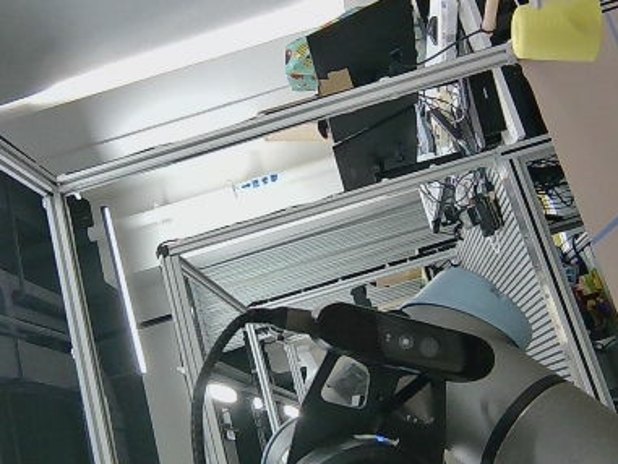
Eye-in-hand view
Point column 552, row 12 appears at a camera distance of 31.8 inches.
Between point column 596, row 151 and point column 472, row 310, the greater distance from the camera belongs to point column 596, row 151.
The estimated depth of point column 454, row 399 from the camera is 16.3 inches.
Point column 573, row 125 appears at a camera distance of 49.3 inches.
